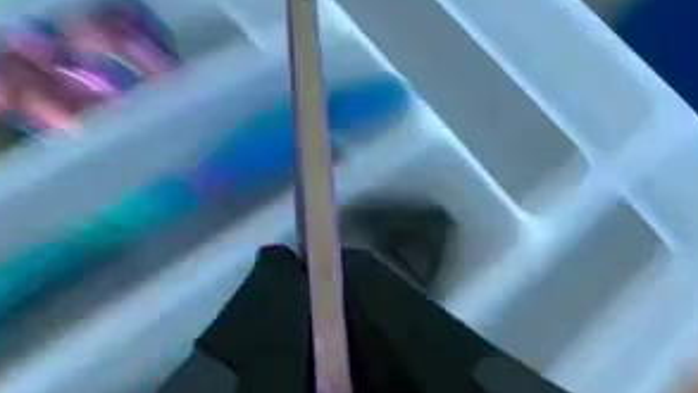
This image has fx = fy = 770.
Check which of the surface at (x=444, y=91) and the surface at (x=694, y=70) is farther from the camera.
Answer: That would be the surface at (x=694, y=70).
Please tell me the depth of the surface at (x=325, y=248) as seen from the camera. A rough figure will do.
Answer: The surface at (x=325, y=248) sits about 10 cm away.
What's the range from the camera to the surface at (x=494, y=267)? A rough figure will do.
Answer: Roughly 29 cm.
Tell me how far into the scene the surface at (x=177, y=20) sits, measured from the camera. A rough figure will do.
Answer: Roughly 31 cm from the viewpoint.
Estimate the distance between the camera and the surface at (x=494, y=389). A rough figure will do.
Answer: Depth: 7 cm.
